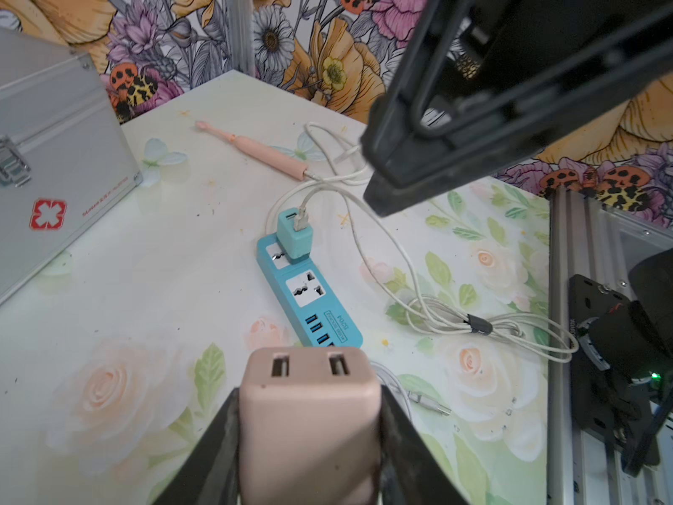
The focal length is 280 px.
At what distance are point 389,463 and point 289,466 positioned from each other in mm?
26

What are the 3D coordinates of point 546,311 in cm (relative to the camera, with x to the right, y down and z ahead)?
(27.0, 7.1, 39.5)

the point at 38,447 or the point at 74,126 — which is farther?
the point at 74,126

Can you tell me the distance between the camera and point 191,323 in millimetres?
296

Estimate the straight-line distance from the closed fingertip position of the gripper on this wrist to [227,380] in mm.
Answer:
214

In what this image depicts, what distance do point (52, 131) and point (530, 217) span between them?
0.659 meters

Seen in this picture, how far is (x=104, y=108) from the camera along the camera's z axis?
1.000 ft

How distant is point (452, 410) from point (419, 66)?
314 mm

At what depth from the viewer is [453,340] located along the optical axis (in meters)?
0.346

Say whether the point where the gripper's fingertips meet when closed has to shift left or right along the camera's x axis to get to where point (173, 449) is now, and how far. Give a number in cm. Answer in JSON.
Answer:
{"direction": "left", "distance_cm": 13.1}

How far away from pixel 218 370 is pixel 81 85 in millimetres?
316

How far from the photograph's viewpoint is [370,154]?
7.2cm

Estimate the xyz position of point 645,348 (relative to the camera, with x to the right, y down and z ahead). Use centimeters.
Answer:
(29.8, 8.7, 30.6)

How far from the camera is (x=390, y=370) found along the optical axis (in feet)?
1.005

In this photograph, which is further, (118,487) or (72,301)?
(72,301)

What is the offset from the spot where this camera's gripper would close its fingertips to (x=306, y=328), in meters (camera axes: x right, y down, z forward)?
(-0.024, 0.023, 0.190)

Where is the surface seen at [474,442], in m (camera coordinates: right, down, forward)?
(0.130, 0.169, 0.287)

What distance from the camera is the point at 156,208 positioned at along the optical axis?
37.4 cm

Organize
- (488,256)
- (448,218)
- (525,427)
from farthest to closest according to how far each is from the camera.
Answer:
(448,218) → (488,256) → (525,427)

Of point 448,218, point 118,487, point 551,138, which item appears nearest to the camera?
point 551,138

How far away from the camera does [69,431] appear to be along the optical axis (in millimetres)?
226

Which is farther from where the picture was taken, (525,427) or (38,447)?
(525,427)

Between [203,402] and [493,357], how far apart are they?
0.314 m

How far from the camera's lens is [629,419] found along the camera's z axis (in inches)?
12.25

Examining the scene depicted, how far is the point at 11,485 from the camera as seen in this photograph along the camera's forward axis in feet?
0.660

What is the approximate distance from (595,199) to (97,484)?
0.794m

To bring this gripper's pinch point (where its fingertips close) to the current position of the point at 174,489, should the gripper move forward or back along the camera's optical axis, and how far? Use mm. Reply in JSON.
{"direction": "back", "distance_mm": 38}
